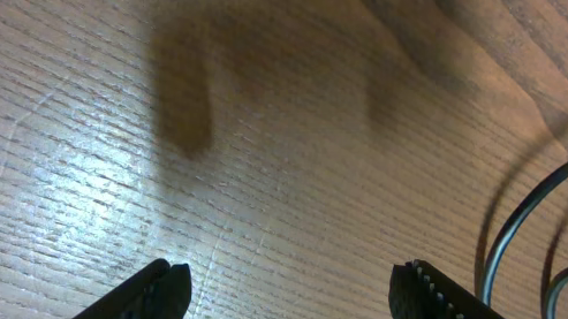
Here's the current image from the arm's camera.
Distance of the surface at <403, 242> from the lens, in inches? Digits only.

6.0

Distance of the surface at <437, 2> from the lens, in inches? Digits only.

4.9

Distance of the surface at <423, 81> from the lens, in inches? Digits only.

5.2

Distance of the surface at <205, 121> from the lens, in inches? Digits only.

4.8

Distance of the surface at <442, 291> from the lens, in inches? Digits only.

3.0

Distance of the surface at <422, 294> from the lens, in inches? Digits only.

3.4

